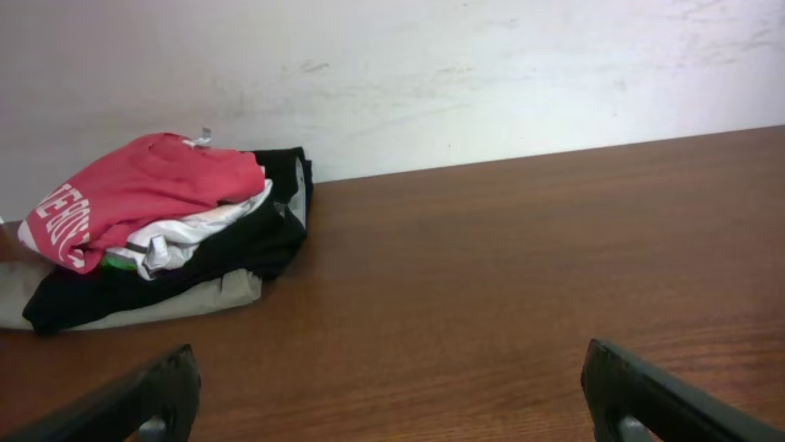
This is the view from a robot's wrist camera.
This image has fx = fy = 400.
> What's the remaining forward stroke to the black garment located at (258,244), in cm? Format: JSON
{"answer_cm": 27.8}
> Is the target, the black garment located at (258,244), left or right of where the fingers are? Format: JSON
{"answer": "left"}
